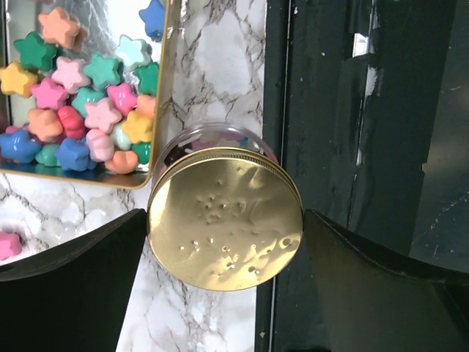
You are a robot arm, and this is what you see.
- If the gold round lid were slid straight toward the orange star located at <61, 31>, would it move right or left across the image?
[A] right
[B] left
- B
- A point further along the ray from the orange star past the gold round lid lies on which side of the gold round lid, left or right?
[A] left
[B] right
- B
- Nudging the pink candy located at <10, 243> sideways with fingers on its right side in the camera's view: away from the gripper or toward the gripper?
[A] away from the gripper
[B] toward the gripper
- A
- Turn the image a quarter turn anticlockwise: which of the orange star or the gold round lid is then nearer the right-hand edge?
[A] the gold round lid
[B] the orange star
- A
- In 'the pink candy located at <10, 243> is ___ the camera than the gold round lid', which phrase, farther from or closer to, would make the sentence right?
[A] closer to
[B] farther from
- B
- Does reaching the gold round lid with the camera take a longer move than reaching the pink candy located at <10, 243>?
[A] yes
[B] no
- B
